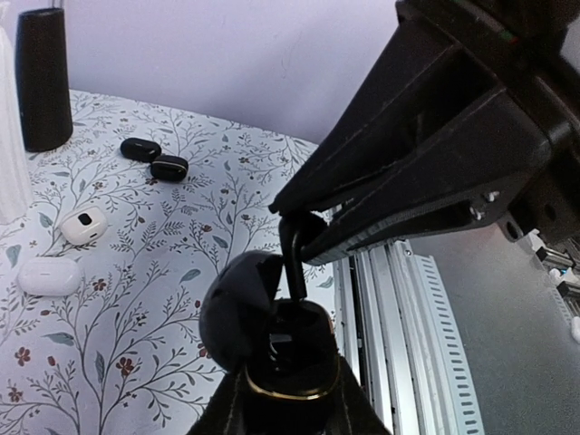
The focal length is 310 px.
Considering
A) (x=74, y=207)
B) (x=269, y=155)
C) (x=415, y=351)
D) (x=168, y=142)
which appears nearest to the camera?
(x=415, y=351)

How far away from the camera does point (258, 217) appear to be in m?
0.40

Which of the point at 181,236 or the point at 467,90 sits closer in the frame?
the point at 467,90

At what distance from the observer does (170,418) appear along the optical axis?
7.41 inches

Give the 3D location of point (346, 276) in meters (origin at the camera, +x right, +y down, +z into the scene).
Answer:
(0.071, 0.076, 0.360)

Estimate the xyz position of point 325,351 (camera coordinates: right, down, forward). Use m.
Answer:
(0.010, 0.035, 0.074)

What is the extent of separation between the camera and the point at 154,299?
0.873ft

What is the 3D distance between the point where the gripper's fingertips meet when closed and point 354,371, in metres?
0.21

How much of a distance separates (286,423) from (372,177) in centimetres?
7.5

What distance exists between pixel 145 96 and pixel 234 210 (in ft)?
1.43

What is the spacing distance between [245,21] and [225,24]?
4.1 centimetres

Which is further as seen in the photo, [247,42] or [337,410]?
[247,42]

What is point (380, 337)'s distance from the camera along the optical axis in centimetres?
30.2

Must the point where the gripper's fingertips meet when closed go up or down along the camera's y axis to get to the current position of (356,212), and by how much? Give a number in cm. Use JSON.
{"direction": "up", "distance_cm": 5.2}

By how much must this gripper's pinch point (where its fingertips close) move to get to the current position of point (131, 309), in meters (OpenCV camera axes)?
(-0.143, 0.036, 0.156)

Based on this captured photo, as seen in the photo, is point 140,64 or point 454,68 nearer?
point 454,68

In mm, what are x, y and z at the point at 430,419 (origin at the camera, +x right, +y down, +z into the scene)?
(140, 200, 233)

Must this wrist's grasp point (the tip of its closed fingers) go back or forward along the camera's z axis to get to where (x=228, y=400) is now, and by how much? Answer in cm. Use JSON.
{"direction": "back", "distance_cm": 2.7}

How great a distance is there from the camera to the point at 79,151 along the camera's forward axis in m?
0.40

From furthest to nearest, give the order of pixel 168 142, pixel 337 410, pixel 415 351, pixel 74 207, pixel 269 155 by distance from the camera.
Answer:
pixel 269 155 > pixel 168 142 > pixel 74 207 > pixel 415 351 > pixel 337 410

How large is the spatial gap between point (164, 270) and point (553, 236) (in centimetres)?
31.0

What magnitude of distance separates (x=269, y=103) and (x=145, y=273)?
18.19 inches

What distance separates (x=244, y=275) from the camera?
8.9 centimetres

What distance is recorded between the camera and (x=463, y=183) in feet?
0.22

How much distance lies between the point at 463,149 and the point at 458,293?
39.8 cm

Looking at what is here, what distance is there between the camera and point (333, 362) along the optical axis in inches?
2.78

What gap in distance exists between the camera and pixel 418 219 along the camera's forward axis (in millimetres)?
106
